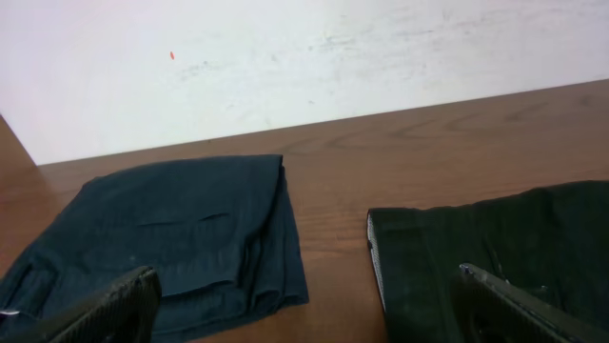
what is distance of the navy garment at column 188, row 217 to the camera
Options: 1293 millimeters | 2602 millimeters | 642 millimeters | 319 millimeters
-> 319 millimeters
Is the cloth at column 531, row 234 left or right of the gripper, and by how much?
Options: left 210 millimeters | right 210 millimeters
-> right 210 millimeters
The gripper must shift which way to line up with the navy garment at column 188, row 217, left or right?
Options: right | left
-> left
I'd like the distance from the camera to the cloth at column 531, row 234.
Options: 563 millimeters | 1111 millimeters | 145 millimeters | 286 millimeters
-> 286 millimeters
